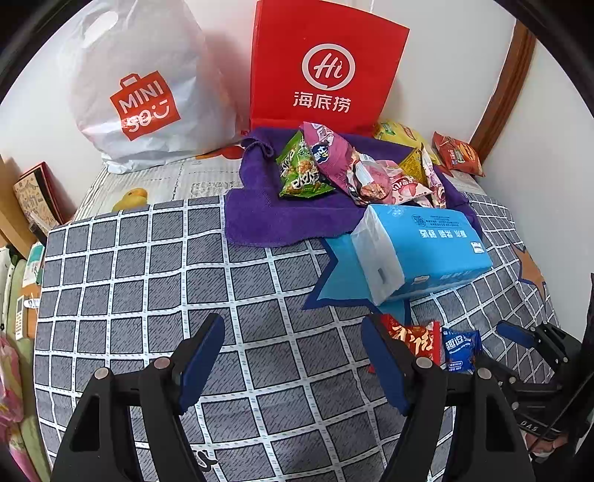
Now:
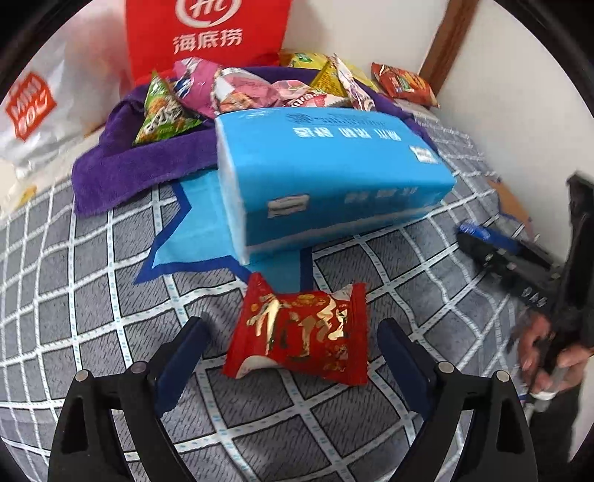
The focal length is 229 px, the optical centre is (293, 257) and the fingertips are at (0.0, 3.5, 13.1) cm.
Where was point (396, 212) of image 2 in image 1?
[456, 282]
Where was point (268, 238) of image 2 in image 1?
[399, 294]
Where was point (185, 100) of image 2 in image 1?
[321, 166]
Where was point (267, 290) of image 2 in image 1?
[397, 324]
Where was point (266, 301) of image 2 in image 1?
[397, 329]
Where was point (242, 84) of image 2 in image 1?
[373, 173]
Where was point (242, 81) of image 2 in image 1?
[373, 170]
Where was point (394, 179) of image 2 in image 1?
[463, 266]
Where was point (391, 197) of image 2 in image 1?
[458, 275]
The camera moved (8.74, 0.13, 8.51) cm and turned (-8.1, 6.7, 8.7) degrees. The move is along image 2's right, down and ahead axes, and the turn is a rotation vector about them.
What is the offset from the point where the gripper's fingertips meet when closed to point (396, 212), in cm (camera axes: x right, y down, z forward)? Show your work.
In image 1: (456, 282)
Lens distortion: too large to triangulate
Depth by eye ≈ 14.2 cm
Right of the camera ≈ 7.0 cm
Down from the camera ≈ -3.1 cm
From the fingertips = (right, down, depth) - fingertips = (7.0, -3.1, 14.2) - (0.0, 3.5, 13.1) = (7.0, -6.6, 1.1) cm
Between the fingers? no
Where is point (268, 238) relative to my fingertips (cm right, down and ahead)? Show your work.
In image 1: (399, 294)
Lens distortion: too large to triangulate
Depth by eye ≈ 11.3 cm
Right of the camera = (x - centre x) * depth / focal length = (268 - 293) * 11.3 / 229 = -1.2 cm
Down from the camera = (y - centre y) * depth / focal length = (238 - 257) * 11.3 / 229 = -0.9 cm
From the fingertips = (right, down, depth) - fingertips = (-1.2, -0.9, 11.3) - (0.0, 3.5, 13.1) = (-1.2, -4.4, -1.8) cm
Between the fingers? no
